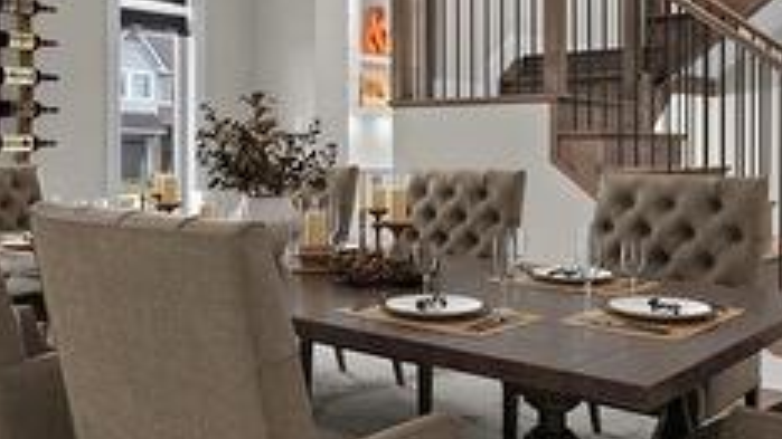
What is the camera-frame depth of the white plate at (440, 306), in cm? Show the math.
Edges: (383, 306), (485, 308)
Actual size parallel to the image plane ≈ 23.6 cm
Size in the image = √((485 - 383)² + (308 - 306)²) = 102 px
Focal length ≈ 900 px
Depth = focal length · actual size / size in the image = 900 · 23.6 / 102 = 208.2 cm
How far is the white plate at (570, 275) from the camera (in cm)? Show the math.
Edges: (529, 274), (614, 276)
Actual size parallel to the image plane ≈ 24.5 cm
Size in the image = √((614 - 529)² + (276 - 274)²) = 85 px
Depth = focal length · actual size / size in the image = 900 · 24.5 / 85 = 259.4 cm
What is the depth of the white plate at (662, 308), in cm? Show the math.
Edges: (605, 307), (718, 311)
Actual size parallel to the image plane ≈ 25.8 cm
Size in the image = √((718 - 605)² + (311 - 307)²) = 113 px
Depth = focal length · actual size / size in the image = 900 · 25.8 / 113 = 205.5 cm
